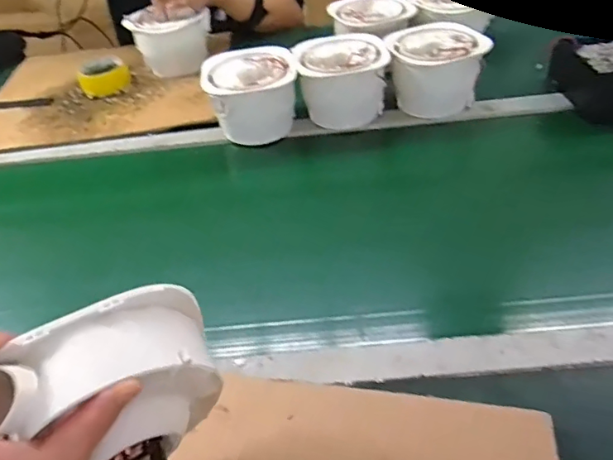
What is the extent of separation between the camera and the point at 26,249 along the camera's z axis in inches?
25.98

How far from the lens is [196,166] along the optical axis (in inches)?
29.19

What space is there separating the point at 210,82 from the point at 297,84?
13.4 centimetres

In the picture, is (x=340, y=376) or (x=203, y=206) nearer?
(x=340, y=376)

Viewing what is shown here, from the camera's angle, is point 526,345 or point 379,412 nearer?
point 379,412

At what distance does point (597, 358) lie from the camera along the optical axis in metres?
0.450

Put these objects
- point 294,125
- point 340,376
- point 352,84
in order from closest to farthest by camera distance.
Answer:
point 340,376, point 352,84, point 294,125

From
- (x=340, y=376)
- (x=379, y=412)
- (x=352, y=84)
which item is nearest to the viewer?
(x=379, y=412)

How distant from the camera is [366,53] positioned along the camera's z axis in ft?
2.434

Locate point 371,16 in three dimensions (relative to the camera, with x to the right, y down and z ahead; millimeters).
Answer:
(113, -370, 869)

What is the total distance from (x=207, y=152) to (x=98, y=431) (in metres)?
0.543

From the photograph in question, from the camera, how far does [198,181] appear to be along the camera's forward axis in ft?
2.389

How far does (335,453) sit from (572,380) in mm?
223

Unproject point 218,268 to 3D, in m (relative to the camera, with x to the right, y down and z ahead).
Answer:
(-0.119, 0.052, 0.680)

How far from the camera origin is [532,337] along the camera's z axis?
1.593ft

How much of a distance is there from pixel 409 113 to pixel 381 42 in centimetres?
11.6

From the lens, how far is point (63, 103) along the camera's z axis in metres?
0.938

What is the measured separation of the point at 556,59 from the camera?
2.584ft

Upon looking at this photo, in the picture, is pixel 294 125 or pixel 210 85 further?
pixel 294 125

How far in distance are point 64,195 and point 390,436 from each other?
54.6 cm

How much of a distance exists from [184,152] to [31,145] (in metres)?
0.281

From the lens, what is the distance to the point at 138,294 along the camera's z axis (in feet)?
0.980

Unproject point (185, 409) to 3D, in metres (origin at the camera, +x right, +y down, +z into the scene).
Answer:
(-0.077, 0.115, 0.319)
